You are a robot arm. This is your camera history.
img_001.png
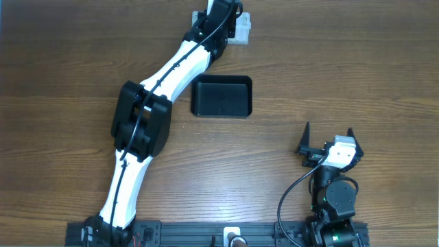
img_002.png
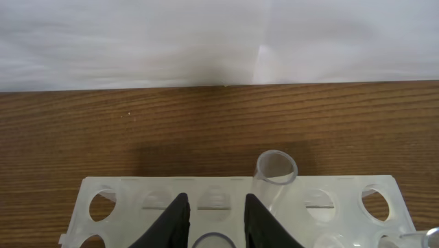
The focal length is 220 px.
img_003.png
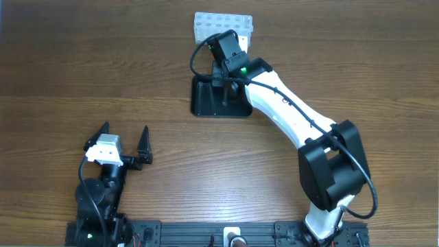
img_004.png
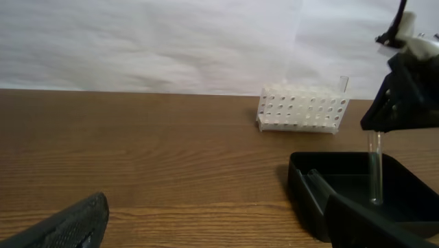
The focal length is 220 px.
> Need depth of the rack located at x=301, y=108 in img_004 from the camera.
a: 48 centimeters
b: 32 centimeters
a
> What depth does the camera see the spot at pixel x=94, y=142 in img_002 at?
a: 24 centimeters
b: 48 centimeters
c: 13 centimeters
a
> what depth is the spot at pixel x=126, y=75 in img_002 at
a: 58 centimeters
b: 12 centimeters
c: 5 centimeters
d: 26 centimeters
d
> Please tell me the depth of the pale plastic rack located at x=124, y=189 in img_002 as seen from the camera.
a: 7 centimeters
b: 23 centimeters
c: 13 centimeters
c
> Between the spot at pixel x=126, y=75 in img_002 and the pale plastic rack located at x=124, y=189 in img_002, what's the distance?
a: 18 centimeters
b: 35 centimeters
a
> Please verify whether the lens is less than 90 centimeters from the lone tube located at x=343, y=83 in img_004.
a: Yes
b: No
a
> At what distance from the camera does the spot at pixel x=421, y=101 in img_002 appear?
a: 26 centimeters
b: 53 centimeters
a
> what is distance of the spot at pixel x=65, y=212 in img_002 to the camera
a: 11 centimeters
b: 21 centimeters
b
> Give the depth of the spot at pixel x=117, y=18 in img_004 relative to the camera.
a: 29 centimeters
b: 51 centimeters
b
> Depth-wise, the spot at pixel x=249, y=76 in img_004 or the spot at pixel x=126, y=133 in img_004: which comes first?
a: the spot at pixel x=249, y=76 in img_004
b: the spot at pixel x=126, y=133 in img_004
b
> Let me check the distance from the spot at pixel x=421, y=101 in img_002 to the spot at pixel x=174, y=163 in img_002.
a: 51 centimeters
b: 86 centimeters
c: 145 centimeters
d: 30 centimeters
d
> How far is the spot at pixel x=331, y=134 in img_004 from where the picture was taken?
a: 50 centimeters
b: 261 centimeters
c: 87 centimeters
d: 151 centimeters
a
